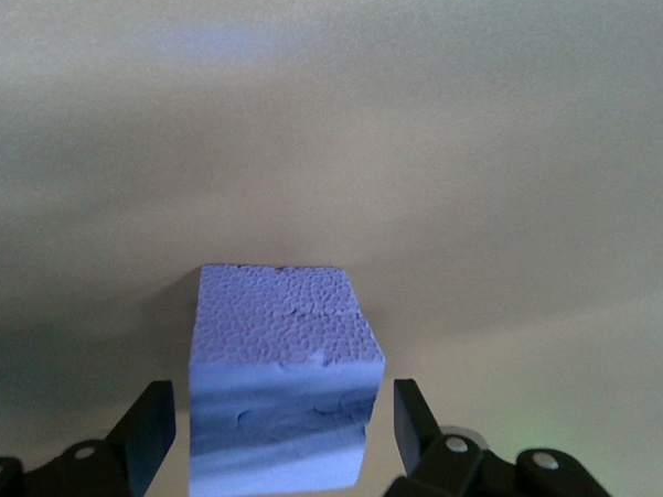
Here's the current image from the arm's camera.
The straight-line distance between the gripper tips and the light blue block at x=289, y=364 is 4.6 cm.
